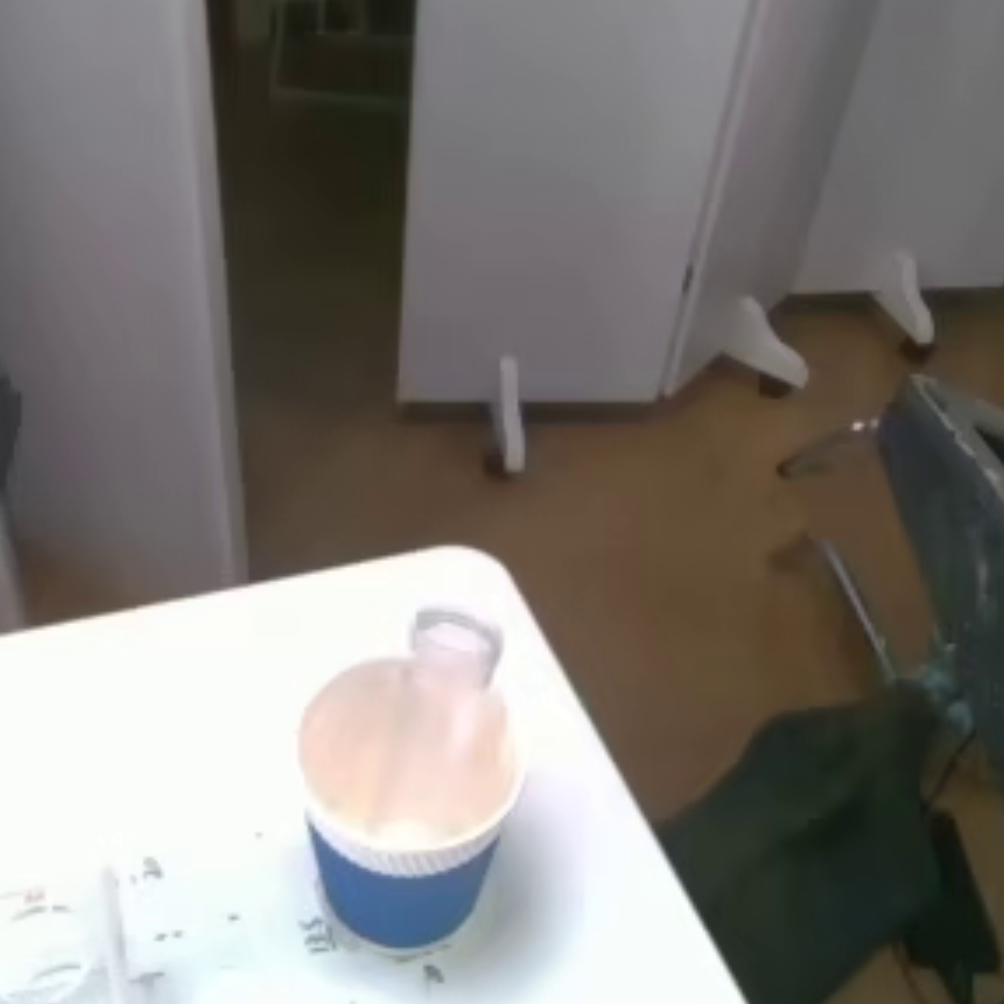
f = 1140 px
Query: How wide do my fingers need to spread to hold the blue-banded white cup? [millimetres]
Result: 66
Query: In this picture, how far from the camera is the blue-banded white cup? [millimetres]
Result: 370
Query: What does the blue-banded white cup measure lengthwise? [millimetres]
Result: 98
